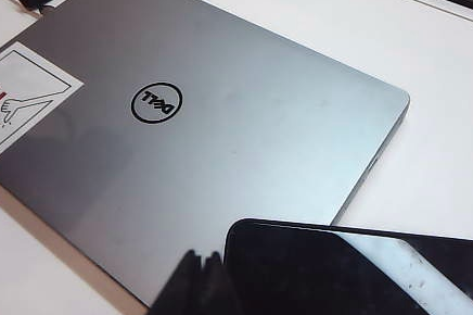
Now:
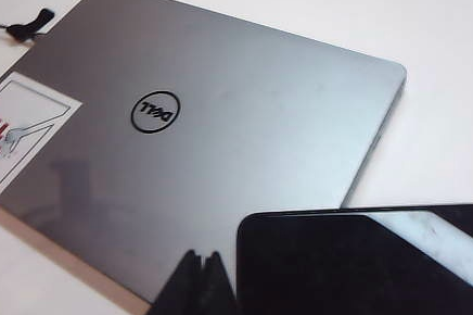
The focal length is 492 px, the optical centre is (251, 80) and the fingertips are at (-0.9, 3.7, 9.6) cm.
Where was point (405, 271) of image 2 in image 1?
[386, 298]
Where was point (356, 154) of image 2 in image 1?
[351, 174]
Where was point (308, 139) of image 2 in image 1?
[306, 153]
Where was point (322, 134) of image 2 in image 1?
[321, 149]
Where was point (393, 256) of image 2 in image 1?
[376, 282]
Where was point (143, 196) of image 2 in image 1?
[136, 186]
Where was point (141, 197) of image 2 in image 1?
[134, 187]
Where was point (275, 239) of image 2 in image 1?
[264, 247]
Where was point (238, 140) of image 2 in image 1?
[236, 144]
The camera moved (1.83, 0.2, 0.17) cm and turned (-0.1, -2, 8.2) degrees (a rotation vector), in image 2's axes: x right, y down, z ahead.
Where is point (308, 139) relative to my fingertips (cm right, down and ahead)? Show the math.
In image 1: (306, 153)
Lens distortion: small
Corrected for the turn = (306, 153) rotated by (0.1, 2, -8.2) degrees = (333, 143)
Shift in x = 333 − 308 = 25 px
Pixels from centre = 333 − 251 = 82 px
Depth = (focal length × move right − pixels from centre × move ahead) / shift = (492 × 1.83 − 82 × 0.17) / 25 = (900.36 − 13.94) / 25 = 886.42 / 25 = 35.5 cm
Right of the camera = (x − centre x) × depth / focal length = (308 − 251) × 35.5 / 492 = 4.1 cm
Down from the camera = (y − centre y) × depth / focal length = (139 − 80) × 35.5 / 492 = 4.3 cm
Offset = (right, down, depth) − fingertips = (4.1, 4.3, 35.5) − (-0.9, 3.7, 9.6) = (5.0, 0.6, 25.9) cm
Between the fingers? no
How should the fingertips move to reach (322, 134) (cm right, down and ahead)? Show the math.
In image 1: (321, 149)
Lens distortion: small
Corrected for the turn = (321, 149) rotated by (0.1, 2, -8.2) degrees = (348, 137)
Shift in x = 348 − 322 = 26 px
Pixels from centre = 348 − 251 = 97 px
Depth = (focal length × move right − pixels from centre × move ahead) / shift = (492 × 1.83 − 97 × 0.17) / 26 = (900.36 − 16.49) / 26 = 883.87 / 26 = 34.0 cm
Right of the camera = (x − centre x) × depth / focal length = (322 − 251) × 34.0 / 492 = 4.9 cm
Down from the camera = (y − centre y) × depth / focal length = (134 − 80) × 34.0 / 492 = 3.7 cm
Offset = (right, down, depth) − fingertips = (4.9, 3.7, 34.0) − (-0.9, 3.7, 9.6) = (5.8, 0.0, 24.4) cm
Between the fingers? no
